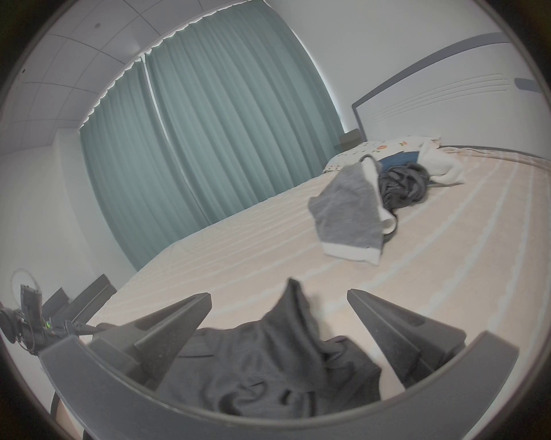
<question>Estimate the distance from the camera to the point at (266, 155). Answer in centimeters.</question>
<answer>137</answer>
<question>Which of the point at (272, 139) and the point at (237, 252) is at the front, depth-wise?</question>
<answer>point at (237, 252)</answer>
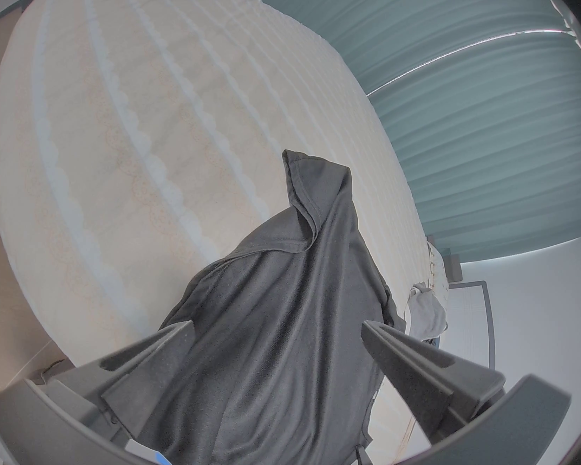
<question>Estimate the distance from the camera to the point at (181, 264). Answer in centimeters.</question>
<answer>13</answer>
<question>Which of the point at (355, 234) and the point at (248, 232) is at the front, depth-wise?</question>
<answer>point at (248, 232)</answer>
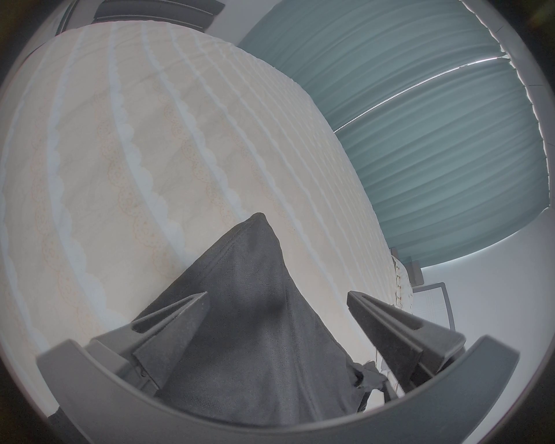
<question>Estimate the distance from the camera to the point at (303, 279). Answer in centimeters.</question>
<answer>20</answer>
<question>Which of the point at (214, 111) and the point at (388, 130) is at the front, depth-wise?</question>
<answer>point at (214, 111)</answer>
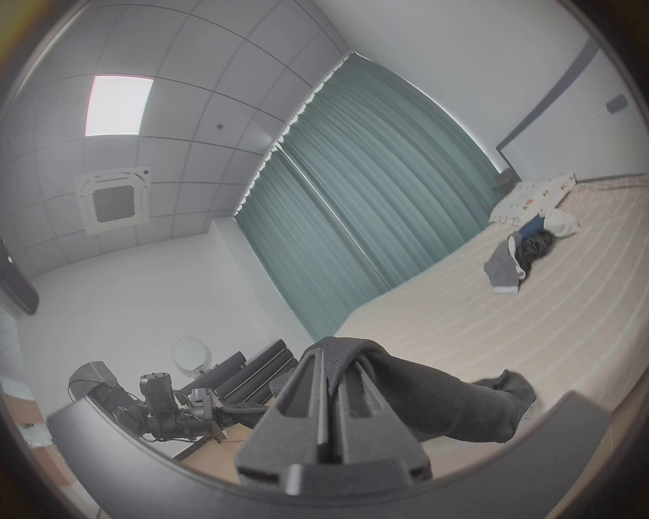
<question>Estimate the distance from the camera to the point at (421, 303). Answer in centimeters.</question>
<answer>94</answer>
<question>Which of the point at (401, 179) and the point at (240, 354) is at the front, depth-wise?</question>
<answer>point at (401, 179)</answer>
